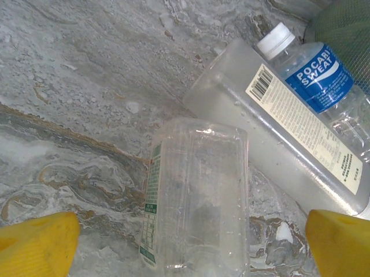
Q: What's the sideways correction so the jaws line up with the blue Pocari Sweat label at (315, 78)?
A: Roughly 11.1 centimeters right.
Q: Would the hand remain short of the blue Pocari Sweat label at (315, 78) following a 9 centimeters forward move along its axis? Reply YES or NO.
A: YES.
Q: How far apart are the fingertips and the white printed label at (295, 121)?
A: About 11.9 centimeters straight-line.
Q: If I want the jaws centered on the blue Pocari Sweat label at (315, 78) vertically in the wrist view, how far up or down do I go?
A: Move 3.4 centimeters up.
